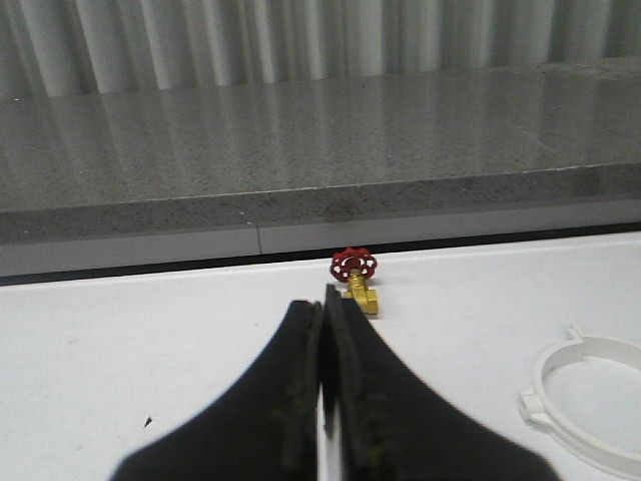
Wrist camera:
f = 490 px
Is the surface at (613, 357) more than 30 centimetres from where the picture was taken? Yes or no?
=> yes
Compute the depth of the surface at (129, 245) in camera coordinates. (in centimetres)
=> 58.5
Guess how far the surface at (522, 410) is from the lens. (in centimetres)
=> 37.8
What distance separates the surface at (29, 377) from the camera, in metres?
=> 0.455
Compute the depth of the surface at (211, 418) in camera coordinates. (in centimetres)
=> 6.8
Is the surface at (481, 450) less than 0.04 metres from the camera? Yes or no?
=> no
